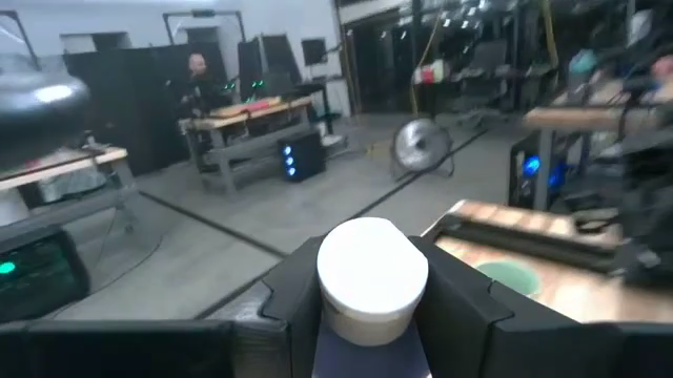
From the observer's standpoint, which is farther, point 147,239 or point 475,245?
point 147,239

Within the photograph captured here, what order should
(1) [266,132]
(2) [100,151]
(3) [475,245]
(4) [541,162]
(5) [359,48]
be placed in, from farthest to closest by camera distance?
(5) [359,48] > (1) [266,132] > (2) [100,151] > (4) [541,162] > (3) [475,245]

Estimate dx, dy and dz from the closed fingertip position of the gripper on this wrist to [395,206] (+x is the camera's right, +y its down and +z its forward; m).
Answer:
(0.474, 0.099, 2.777)

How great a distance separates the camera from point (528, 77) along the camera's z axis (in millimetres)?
3584

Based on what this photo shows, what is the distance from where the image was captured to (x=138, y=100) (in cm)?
386.6

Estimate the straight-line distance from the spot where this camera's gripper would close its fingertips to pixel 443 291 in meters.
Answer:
0.036

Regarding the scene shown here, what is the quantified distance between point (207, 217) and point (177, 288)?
1.114 metres

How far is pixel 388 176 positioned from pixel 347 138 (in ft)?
4.822

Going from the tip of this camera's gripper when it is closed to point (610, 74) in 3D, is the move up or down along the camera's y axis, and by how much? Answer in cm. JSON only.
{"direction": "up", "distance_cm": 63.3}

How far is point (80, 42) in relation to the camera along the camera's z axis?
3.749 meters

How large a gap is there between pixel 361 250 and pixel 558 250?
674mm

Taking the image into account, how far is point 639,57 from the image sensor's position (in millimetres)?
1388

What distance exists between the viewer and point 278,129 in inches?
149.95

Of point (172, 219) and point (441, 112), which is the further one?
point (441, 112)

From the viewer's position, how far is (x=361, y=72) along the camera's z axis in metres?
5.329

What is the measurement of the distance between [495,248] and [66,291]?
268.9 centimetres

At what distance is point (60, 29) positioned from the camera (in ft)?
11.927

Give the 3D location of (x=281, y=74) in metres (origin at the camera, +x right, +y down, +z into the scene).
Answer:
(-0.674, -1.394, 4.000)

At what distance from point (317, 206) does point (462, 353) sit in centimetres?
307.1

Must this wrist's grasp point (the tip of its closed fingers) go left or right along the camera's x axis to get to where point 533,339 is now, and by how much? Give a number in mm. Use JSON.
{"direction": "right", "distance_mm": 18}

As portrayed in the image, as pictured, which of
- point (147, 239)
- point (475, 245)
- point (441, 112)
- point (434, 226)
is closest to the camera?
point (475, 245)

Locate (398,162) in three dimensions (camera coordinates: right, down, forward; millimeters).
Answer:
(578, -293, 3321)

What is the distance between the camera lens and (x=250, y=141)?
355.0cm

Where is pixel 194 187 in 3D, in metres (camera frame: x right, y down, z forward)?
(-1.788, -0.061, 4.205)

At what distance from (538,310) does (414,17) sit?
203.02 inches

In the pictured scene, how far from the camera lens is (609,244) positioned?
613 millimetres

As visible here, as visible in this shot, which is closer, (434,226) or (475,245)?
(475,245)
